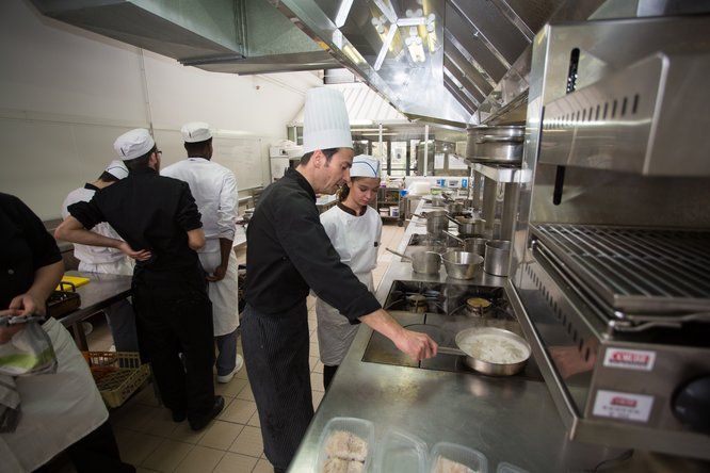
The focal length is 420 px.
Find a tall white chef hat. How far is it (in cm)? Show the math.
Position in the image: (325, 120)
Edges: (323, 87), (326, 148)
Apparent span = sqrt((326 - 323)^2 + (148 - 87)^2) = 61 px
Physical span: about 27.4 cm
Depth = focal length * physical span / apparent span = 420 * 27.4 / 61 = 188.7 cm
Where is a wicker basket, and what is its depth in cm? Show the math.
Position in the image: (116, 374)
Edges: (84, 356), (139, 387)
Apparent span = sqrt((139 - 84)^2 + (387 - 356)^2) = 63 px
Physical span: about 37.7 cm
Depth = focal length * physical span / apparent span = 420 * 37.7 / 63 = 251.3 cm
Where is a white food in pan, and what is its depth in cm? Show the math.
Position in the image: (495, 348)
Edges: (462, 344), (529, 354)
Apparent span = sqrt((529 - 462)^2 + (354 - 344)^2) = 68 px
Physical span: about 26.7 cm
Depth = focal length * physical span / apparent span = 420 * 26.7 / 68 = 164.9 cm
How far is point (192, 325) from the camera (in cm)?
245.9
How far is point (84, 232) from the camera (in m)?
2.360
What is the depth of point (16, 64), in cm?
314.9
